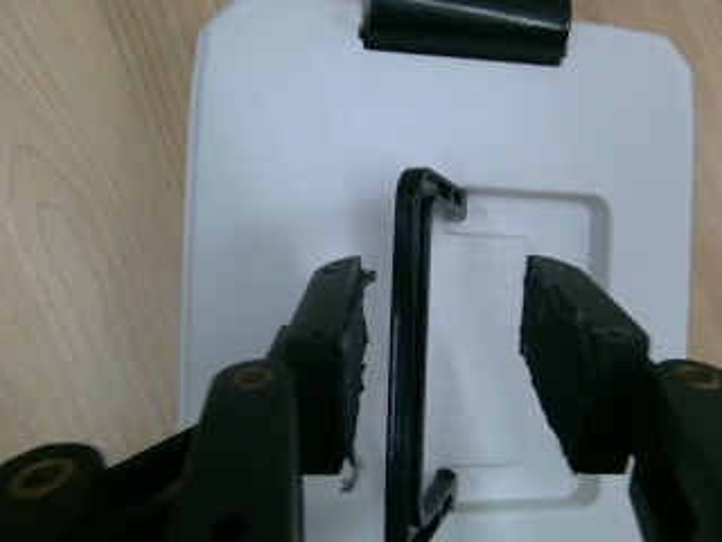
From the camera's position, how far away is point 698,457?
0.172 feet

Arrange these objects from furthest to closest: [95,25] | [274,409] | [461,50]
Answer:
[95,25], [461,50], [274,409]

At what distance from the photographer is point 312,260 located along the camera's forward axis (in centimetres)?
16.3

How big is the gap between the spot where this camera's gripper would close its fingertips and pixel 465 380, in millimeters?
65

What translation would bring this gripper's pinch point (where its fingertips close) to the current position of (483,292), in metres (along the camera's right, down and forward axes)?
(0.024, -0.001, 0.057)

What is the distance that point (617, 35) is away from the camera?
0.540 feet

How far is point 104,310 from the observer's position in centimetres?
18.6

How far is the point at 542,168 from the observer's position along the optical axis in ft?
0.537

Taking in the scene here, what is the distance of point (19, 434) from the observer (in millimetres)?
186

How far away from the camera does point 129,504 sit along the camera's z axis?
2.60 inches

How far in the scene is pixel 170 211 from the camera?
0.613 ft

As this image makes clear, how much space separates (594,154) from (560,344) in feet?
0.355

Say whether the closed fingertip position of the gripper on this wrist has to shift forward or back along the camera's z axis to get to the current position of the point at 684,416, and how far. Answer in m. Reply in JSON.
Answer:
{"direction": "back", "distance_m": 0.053}

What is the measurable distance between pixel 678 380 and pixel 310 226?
119mm

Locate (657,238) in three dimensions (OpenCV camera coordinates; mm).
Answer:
(107, -12, 167)

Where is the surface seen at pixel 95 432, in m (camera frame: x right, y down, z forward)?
(-0.096, 0.059, 0.187)

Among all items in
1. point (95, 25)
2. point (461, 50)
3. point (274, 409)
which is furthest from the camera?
point (95, 25)

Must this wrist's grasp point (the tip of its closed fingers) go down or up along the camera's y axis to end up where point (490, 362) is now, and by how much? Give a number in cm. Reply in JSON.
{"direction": "down", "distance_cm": 2.3}

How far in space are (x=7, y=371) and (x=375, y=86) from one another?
164 mm

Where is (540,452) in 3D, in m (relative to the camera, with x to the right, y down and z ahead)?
(0.064, 0.064, 0.168)

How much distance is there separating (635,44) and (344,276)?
145 millimetres

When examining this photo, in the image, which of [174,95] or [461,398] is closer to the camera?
[461,398]

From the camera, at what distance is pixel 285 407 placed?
67 millimetres

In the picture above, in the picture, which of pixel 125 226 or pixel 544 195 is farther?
pixel 125 226

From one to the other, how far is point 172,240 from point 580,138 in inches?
5.96

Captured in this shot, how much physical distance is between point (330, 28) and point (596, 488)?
18.3 cm

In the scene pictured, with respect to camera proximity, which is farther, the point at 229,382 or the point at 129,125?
the point at 129,125
